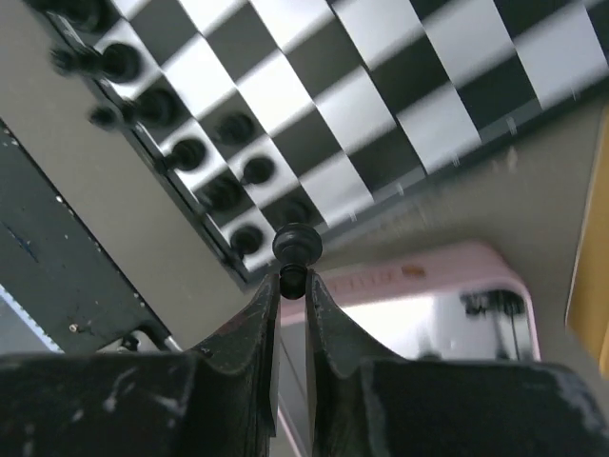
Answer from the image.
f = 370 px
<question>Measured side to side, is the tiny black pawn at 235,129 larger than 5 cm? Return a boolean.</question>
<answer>False</answer>
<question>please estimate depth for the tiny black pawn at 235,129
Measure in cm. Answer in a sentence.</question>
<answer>The estimated depth of the tiny black pawn at 235,129 from the camera is 23.8 cm.</answer>
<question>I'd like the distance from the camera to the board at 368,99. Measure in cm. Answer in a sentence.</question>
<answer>The board at 368,99 appears at a camera distance of 22.1 cm.</answer>
